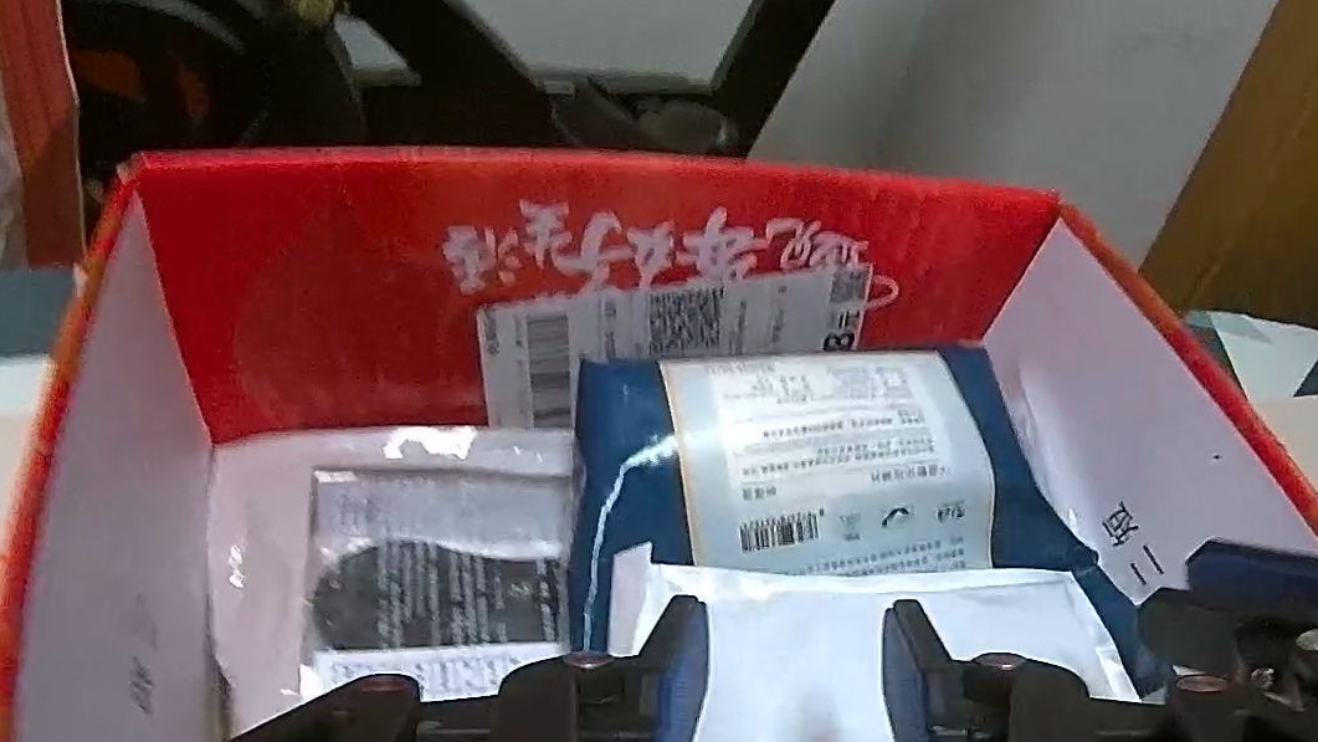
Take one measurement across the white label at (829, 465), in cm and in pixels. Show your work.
Physical size: about 8.9 cm
Opposite edges: (682, 472), (988, 458)
Apparent size = sqrt((988 - 682)^2 + (472 - 458)^2) = 306 px
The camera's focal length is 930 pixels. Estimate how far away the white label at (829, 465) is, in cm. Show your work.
Distance = focal length * physical size / apparent size = 930 * 8.9 / 306 = 27.0 cm
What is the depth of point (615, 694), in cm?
10.5
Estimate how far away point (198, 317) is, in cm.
22.4
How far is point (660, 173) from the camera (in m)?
0.25
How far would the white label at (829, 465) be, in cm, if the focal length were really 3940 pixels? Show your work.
Distance = focal length * physical size / apparent size = 3940 * 8.9 / 306 = 114.6 cm
